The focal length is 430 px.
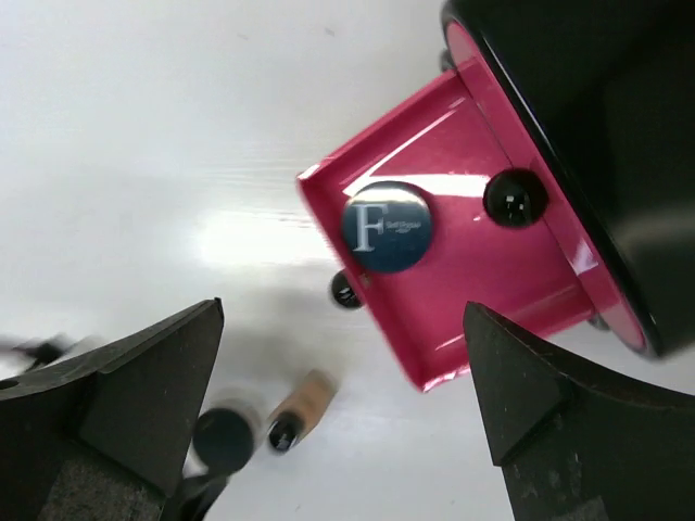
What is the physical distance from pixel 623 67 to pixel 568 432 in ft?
0.519

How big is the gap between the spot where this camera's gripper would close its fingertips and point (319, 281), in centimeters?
23.8

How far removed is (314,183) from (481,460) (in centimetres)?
27.9

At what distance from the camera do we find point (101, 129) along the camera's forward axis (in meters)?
0.413

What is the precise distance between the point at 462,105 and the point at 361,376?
0.793 feet

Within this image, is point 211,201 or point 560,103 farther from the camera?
point 211,201

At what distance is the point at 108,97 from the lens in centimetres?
40.9

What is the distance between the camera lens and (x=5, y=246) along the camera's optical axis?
0.442 m

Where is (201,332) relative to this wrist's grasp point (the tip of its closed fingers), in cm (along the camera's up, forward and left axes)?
(-0.4, -1.7, 4.3)

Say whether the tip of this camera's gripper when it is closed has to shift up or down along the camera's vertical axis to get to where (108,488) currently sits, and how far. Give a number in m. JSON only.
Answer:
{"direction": "down", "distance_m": 0.027}

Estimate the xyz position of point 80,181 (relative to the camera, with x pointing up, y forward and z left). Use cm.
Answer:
(7.5, 42.1, 27.6)

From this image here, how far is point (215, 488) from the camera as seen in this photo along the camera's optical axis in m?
0.317

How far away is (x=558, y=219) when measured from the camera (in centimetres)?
21.0

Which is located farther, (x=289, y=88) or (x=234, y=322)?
(x=234, y=322)

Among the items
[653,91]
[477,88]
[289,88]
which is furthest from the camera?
[289,88]

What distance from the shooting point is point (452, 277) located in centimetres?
29.7

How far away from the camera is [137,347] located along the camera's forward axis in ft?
0.325

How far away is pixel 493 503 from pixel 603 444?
1.220ft

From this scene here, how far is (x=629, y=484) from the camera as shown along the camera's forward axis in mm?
61

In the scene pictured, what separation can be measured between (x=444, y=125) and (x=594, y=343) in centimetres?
22.0

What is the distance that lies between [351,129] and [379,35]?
0.270 feet

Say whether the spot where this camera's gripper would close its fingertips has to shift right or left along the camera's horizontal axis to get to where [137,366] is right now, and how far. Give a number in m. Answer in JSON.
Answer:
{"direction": "left", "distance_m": 0.044}

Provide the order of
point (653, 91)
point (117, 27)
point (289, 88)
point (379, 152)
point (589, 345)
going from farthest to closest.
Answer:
point (117, 27) → point (289, 88) → point (589, 345) → point (379, 152) → point (653, 91)

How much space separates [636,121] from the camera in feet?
0.556

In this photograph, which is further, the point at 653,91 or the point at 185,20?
the point at 185,20

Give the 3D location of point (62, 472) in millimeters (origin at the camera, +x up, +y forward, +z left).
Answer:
(-37, 72, 50)

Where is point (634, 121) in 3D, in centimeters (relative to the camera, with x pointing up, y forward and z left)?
(5.5, 17.0, -11.2)
